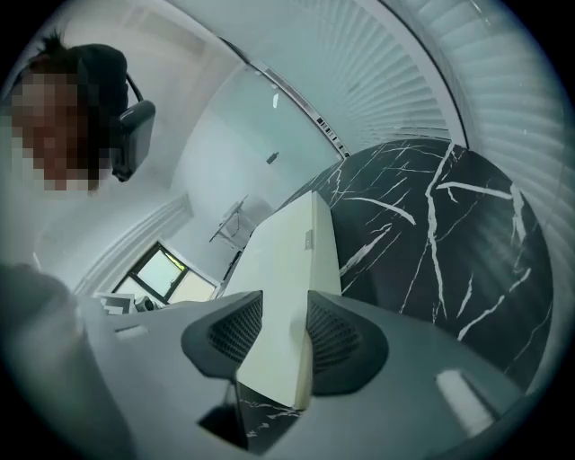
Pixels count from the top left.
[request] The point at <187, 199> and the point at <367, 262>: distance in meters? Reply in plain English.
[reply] About 3.61 metres apart.
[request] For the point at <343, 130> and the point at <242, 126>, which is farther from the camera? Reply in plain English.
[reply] The point at <242, 126> lies farther out.
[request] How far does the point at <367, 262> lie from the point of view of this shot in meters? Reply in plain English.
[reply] Estimated at 0.15 metres.
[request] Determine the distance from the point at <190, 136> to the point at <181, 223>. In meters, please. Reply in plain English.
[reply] I get 1.90 metres.
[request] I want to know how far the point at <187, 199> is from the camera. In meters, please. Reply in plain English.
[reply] Approximately 2.77 metres.
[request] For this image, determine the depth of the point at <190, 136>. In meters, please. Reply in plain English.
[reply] Close to 1.93 metres.
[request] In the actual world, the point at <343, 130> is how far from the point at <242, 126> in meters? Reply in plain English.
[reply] About 1.62 metres, straight-line.
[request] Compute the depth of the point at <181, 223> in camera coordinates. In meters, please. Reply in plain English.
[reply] 2.73 metres.
